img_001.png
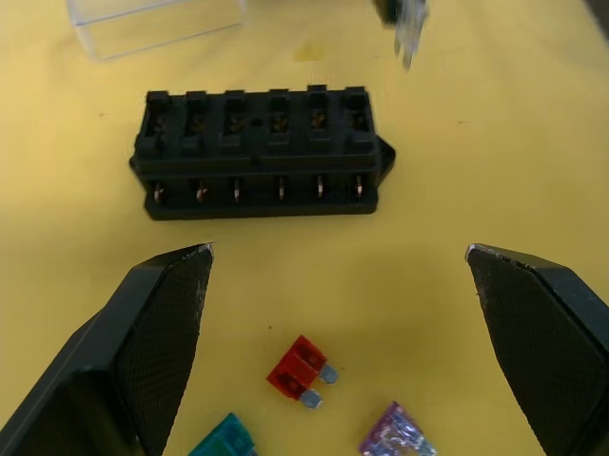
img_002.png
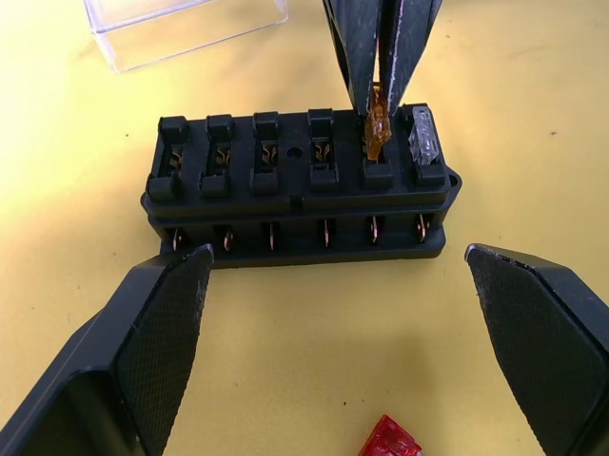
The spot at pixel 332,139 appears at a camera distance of thirteen centimetres.
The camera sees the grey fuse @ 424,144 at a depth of twelve centimetres.
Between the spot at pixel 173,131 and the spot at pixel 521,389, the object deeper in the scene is the spot at pixel 173,131.
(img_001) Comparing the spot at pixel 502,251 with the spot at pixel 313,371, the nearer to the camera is the spot at pixel 502,251.
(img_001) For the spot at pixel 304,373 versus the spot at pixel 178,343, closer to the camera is the spot at pixel 178,343.
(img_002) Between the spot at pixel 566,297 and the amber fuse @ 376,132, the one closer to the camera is the spot at pixel 566,297.
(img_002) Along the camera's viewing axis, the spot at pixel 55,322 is thirteen centimetres out.
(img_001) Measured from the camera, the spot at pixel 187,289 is eight centimetres away.
